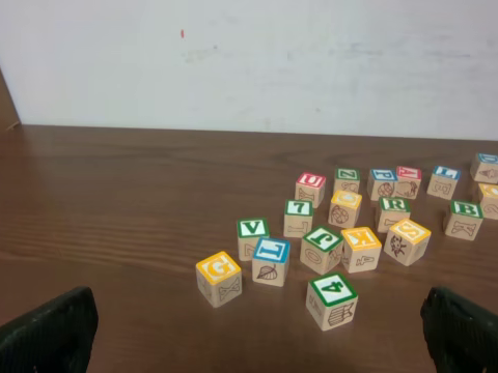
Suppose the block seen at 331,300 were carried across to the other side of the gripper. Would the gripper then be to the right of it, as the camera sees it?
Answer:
Yes.
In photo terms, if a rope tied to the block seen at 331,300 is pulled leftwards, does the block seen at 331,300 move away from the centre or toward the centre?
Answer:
Toward the centre.
